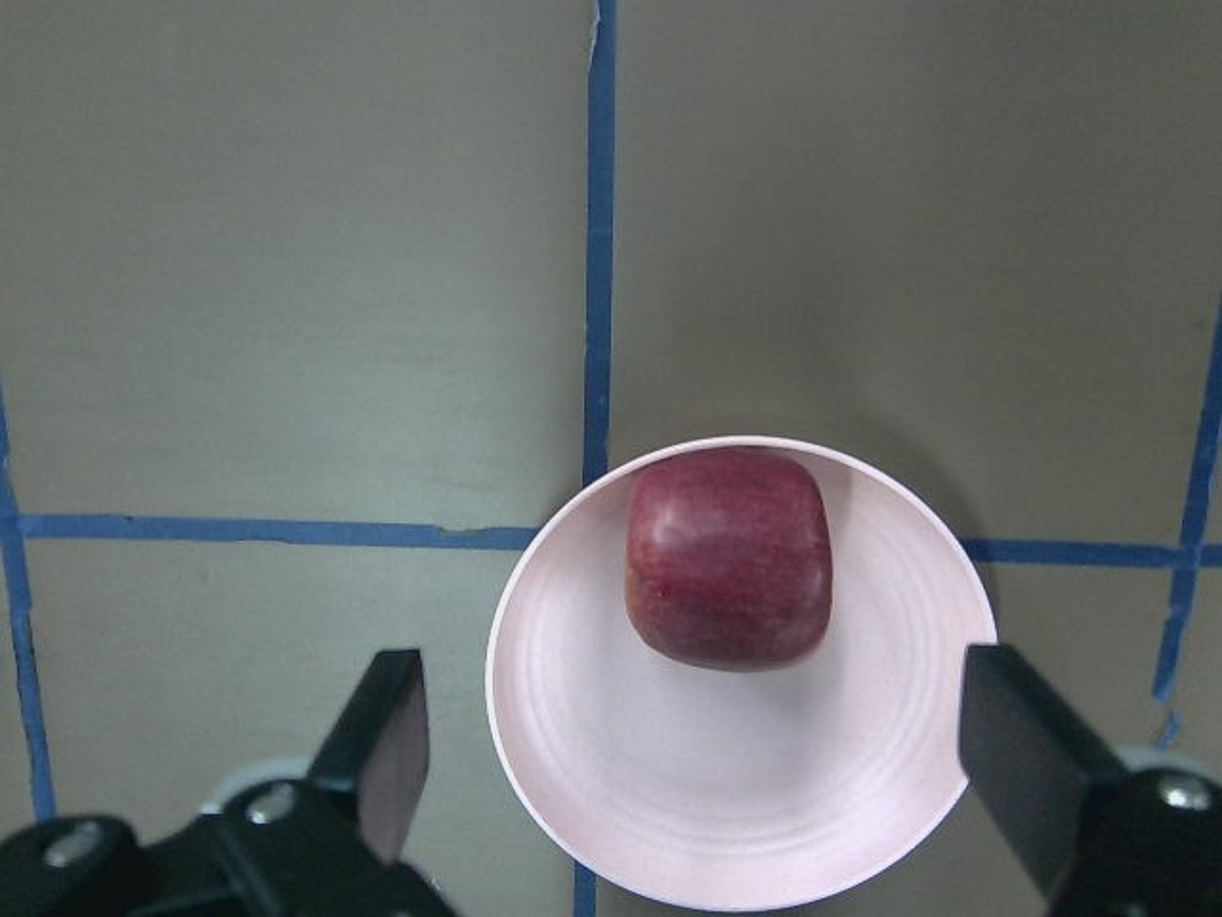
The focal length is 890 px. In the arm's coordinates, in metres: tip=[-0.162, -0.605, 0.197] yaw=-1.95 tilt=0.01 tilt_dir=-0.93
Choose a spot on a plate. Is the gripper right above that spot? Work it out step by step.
Plate: at (715, 791)
Spot straight below the gripper: (669, 495)
Gap right in the image ≈ 0.019 m
Gap up in the image ≈ -0.145 m
Image right, in the arm's axes = (cos(yaw), sin(yaw)) = (cos(-1.95), sin(-1.95)) = (-0.370, -0.929)
Image up, in the arm's axes = (-sin(yaw), cos(yaw)) = (0.929, -0.370)
Move = gap right × image right + gap up × image up = 0.019 × (-0.370, -0.929) + (-0.145) × (0.929, -0.370) = (-0.142, 0.036) m
Goal = tip + move = (-0.162, -0.605) + (-0.142, 0.036) = (-0.304, -0.569) m
Length of the move = √((-0.142)² + 0.036²) = 0.146 m
Lined up (within 0.02 m)? 0.146 ≥ 0.02, so no
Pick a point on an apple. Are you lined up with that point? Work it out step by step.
Apple: at (728, 583)
Spot straight below the gripper: (669, 495)
Gap right in the image ≈ 0.017 m
Gap up in the image ≈ -0.024 m
Image right, in the arm's axes = (cos(yaw), sin(yaw)) = (cos(-1.95), sin(-1.95)) = (-0.370, -0.929)
Image up, in the arm's axes = (-sin(yaw), cos(yaw)) = (0.929, -0.370)
Move = gap right × image right + gap up × image up = 0.017 × (-0.370, -0.929) + (-0.024) × (0.929, -0.370) = (-0.029, -0.007) m
Goal = tip + move = (-0.162, -0.605) + (-0.029, -0.007) = (-0.191, -0.612) m
Length of the move = √((-0.029)² + (-0.007)²) = 0.030 m
Lined up (within 0.02 m)? 0.030 ≥ 0.02, so no
